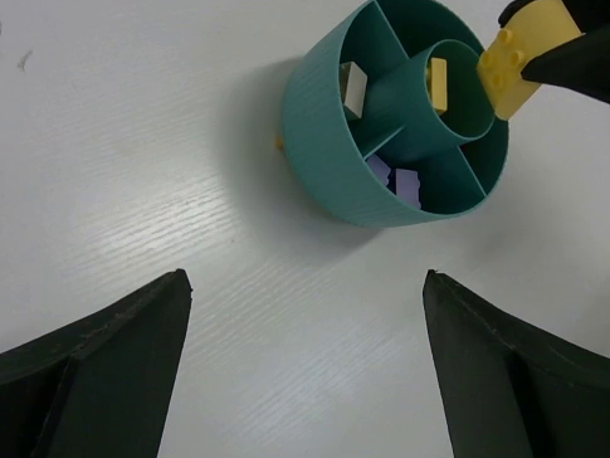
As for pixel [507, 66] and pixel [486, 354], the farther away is pixel [507, 66].
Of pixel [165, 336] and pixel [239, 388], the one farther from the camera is pixel [239, 388].
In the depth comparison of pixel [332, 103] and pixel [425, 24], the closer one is pixel [332, 103].
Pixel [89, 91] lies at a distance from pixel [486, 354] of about two hundred eighty-three millimetres.
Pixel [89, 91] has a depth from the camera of two hundred ninety-nine millimetres.
